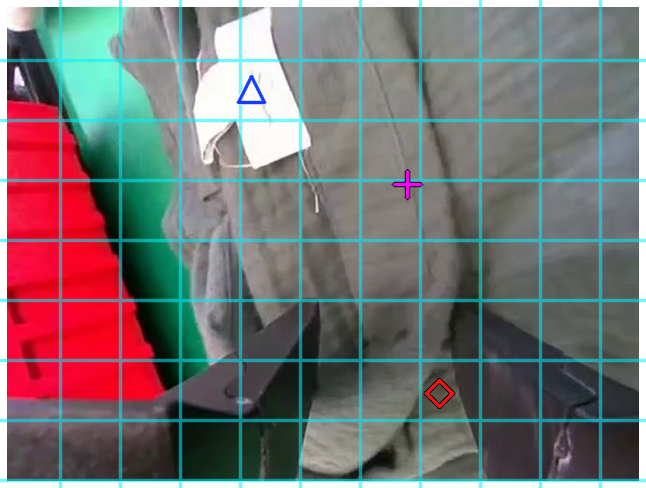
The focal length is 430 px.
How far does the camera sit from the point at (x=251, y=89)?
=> Roughly 0.115 m from the viewpoint.
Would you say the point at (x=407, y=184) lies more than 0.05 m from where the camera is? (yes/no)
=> yes
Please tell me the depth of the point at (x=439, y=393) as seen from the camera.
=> Looks like 0.115 m.
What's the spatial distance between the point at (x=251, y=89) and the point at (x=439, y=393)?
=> Best guess: 0.097 m.
